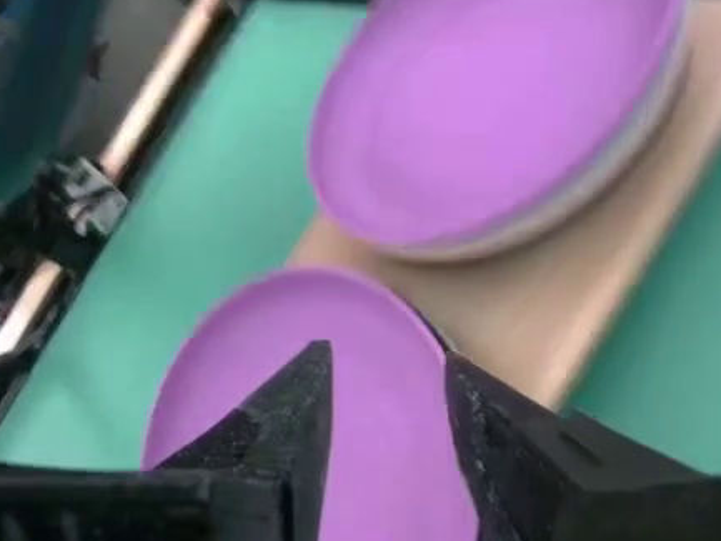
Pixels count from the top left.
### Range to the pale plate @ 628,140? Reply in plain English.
It's about 20.7cm away.

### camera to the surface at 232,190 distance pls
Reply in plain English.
49.6cm from the camera.

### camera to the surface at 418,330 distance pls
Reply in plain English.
Its depth is about 23.8cm.

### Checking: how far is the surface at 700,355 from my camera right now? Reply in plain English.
Depth: 24.9cm.

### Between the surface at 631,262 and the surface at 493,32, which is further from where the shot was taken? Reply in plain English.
That's the surface at 493,32.

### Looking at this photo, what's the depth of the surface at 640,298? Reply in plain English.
27.1cm.

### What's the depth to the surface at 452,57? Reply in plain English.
30.7cm, roughly.

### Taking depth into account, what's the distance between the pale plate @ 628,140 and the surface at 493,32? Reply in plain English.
Best guess: 12.2cm.

